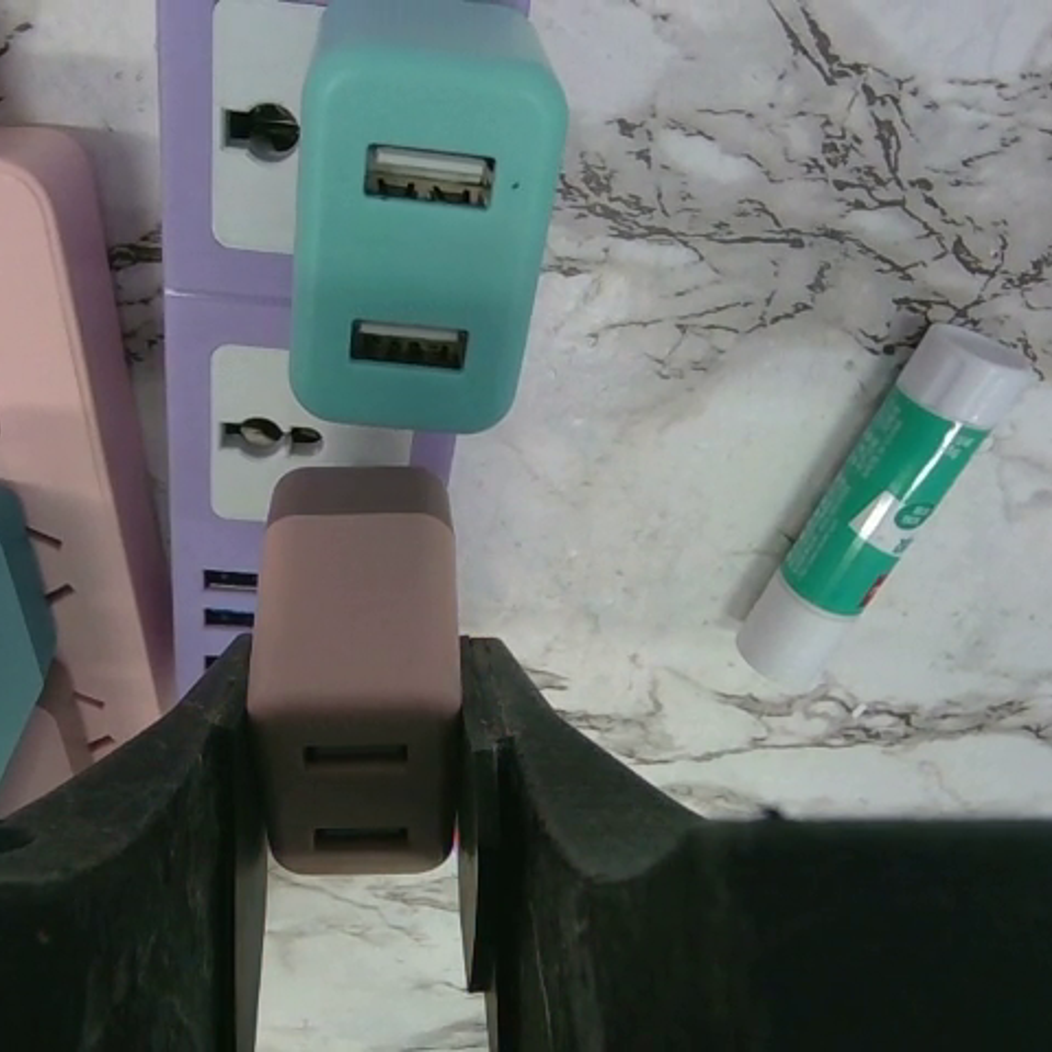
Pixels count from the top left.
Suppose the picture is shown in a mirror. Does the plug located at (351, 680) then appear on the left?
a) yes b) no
b)
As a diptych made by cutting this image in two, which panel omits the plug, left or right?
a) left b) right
b)
